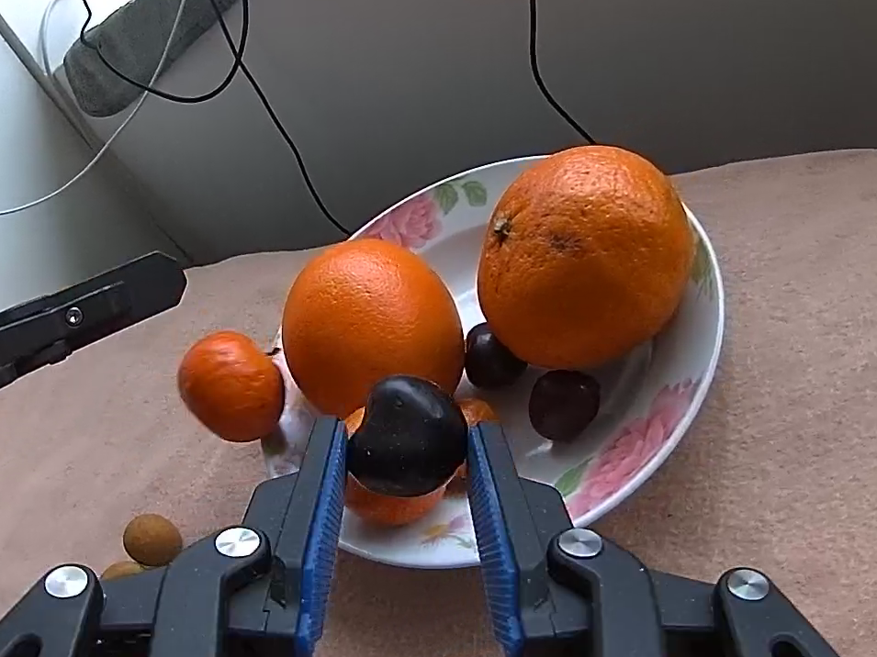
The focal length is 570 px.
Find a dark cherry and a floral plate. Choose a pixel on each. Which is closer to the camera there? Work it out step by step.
Dark cherry: pixel (409, 443), depth ≈ 11.4 cm
Floral plate: pixel (654, 390), depth ≈ 15.5 cm
Compare the depths: 11.4 < 15.5
Closer to the camera: dark cherry
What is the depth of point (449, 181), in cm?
26.4
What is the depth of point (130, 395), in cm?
33.1
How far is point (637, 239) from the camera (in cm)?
14.0
